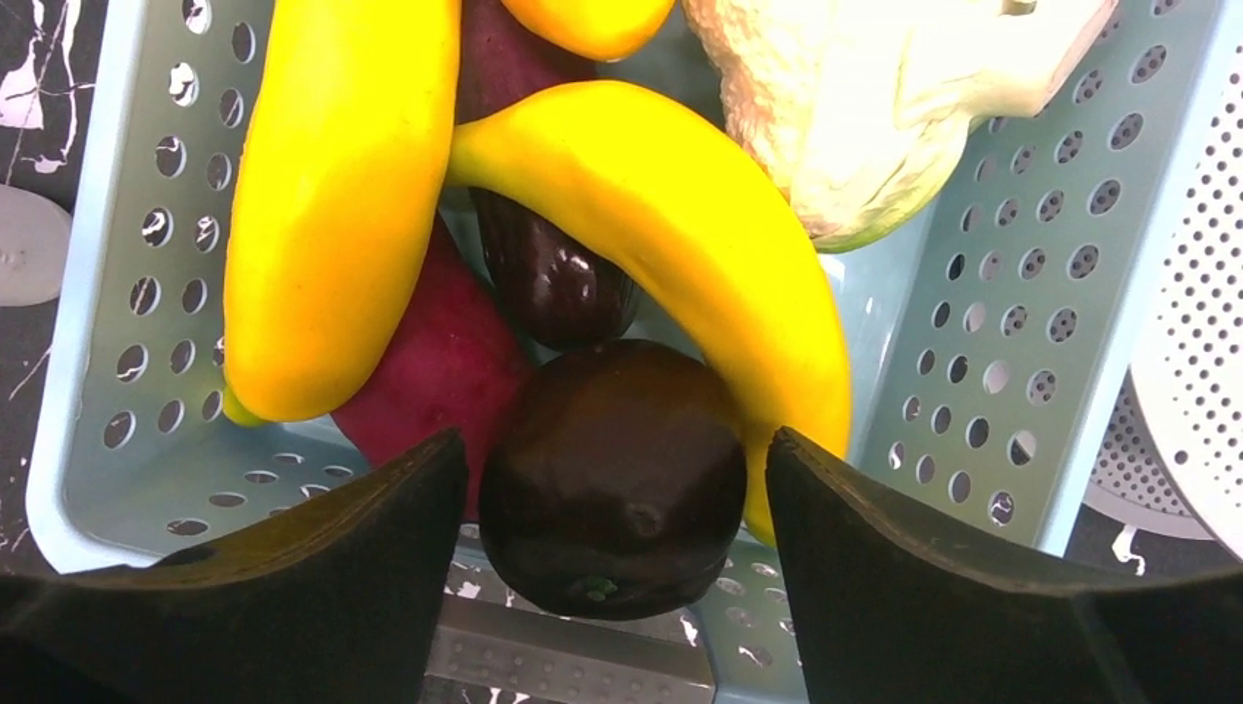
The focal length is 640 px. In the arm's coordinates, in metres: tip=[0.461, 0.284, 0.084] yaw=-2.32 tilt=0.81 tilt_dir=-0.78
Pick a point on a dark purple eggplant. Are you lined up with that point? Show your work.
Dark purple eggplant: at (616, 506)
Spot straight below the gripper: (614, 439)
Gap right in the picture: about 0.000 m
Gap up in the picture: about -0.007 m
Picture right, in the arm's axes = (cos(yaw), sin(yaw)) = (cos(-2.32), sin(-2.32)) = (-0.681, -0.732)
Picture up, in the arm's axes = (-sin(yaw), cos(yaw)) = (0.732, -0.681)
Move = gap right * picture right + gap up * picture up = 0.000 * (-0.681, -0.732) + (-0.007) * (0.732, -0.681) = (-0.005, 0.005) m
Goal = tip + move = (0.461, 0.284) + (-0.005, 0.005) = (0.456, 0.289) m
Length of the move = sqrt((-0.005)^2 + 0.005^2) = 0.007 m
Lined up (within 0.02 m)? 0.007 < 0.02, so yes
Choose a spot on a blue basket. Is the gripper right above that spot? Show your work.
Blue basket: at (1012, 323)
Spot straight below the gripper: (614, 439)
Gap right in the picture: about 0.104 m
Gap up in the picture: about 0.027 m
Picture right, in the arm's axes = (cos(yaw), sin(yaw)) = (cos(-2.32), sin(-2.32)) = (-0.681, -0.732)
Picture up, in the arm's axes = (-sin(yaw), cos(yaw)) = (0.732, -0.681)
Move = gap right * picture right + gap up * picture up = 0.104 * (-0.681, -0.732) + 0.027 * (0.732, -0.681) = (-0.051, -0.095) m
Goal = tip + move = (0.461, 0.284) + (-0.051, -0.095) = (0.410, 0.189) m
Length of the move = sqrt((-0.051)^2 + (-0.095)^2) = 0.108 m
Lined up (within 0.02 m)? 0.108 >= 0.02, so no
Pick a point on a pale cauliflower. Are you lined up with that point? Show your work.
Pale cauliflower: at (880, 103)
Spot straight below the gripper: (614, 439)
Gap right in the picture: about 0.056 m
Gap up in the picture: about 0.073 m
Picture right, in the arm's axes = (cos(yaw), sin(yaw)) = (cos(-2.32), sin(-2.32)) = (-0.681, -0.732)
Picture up, in the arm's axes = (-sin(yaw), cos(yaw)) = (0.732, -0.681)
Move = gap right * picture right + gap up * picture up = 0.056 * (-0.681, -0.732) + 0.073 * (0.732, -0.681) = (0.015, -0.091) m
Goal = tip + move = (0.461, 0.284) + (0.015, -0.091) = (0.476, 0.193) m
Length of the move = sqrt(0.015^2 + (-0.091)^2) = 0.092 m
Lined up (within 0.02 m)? 0.092 >= 0.02, so no
